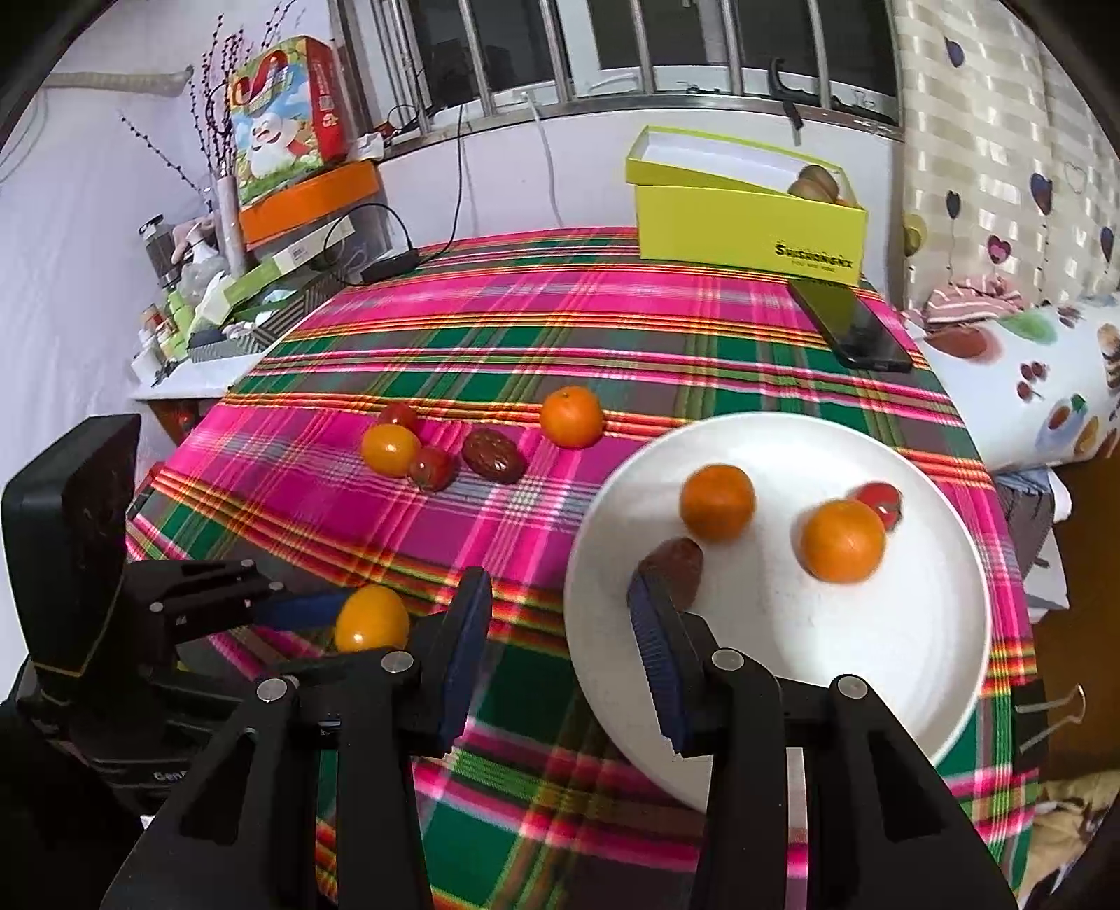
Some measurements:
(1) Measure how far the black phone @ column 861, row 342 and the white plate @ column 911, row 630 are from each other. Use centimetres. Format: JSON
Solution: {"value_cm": 24.6}
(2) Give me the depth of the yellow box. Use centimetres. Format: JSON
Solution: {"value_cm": 38.2}
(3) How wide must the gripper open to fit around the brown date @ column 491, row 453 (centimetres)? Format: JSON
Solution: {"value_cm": 2.6}
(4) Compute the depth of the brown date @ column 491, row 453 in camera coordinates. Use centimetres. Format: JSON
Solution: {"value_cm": 23.5}
